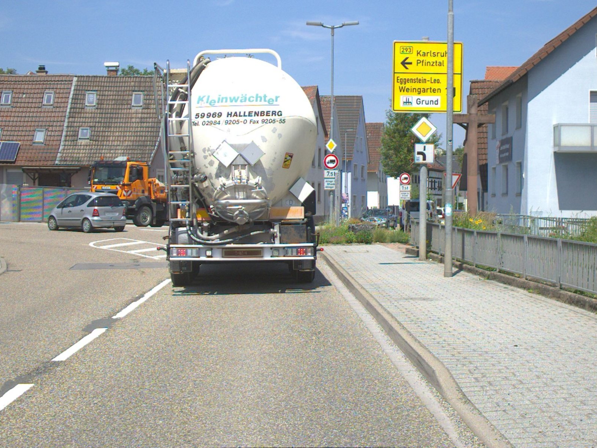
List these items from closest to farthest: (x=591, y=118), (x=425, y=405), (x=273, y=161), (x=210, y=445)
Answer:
1. (x=210, y=445)
2. (x=425, y=405)
3. (x=273, y=161)
4. (x=591, y=118)

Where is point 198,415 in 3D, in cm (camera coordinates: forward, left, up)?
(909, 71, -135)

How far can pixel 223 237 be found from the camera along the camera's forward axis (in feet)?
65.5

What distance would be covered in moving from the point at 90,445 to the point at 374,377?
3.46 meters

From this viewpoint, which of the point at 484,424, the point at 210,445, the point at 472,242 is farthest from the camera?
the point at 472,242

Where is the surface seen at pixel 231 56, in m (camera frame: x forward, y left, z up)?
(21.27, 1.11, 2.76)

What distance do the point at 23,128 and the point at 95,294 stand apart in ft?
172

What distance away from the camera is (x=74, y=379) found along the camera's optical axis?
35.8 feet

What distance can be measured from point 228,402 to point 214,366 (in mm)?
1977

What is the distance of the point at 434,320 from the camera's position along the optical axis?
14563mm

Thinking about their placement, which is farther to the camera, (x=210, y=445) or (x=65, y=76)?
(x=65, y=76)

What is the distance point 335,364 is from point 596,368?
8.19 feet

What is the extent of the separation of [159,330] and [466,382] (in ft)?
19.0

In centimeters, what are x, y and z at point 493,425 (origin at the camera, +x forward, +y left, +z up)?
(850, -130, -133)

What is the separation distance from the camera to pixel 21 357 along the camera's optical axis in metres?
12.4

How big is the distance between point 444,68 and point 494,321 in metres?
13.3

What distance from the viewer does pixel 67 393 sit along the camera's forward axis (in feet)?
33.3

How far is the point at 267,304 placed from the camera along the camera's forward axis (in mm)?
18428

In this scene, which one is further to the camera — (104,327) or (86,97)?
(86,97)

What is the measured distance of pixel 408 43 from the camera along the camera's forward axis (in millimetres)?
27018

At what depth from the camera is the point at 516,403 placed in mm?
9166

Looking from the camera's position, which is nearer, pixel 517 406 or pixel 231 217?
pixel 517 406

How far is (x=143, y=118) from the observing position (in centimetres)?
7222
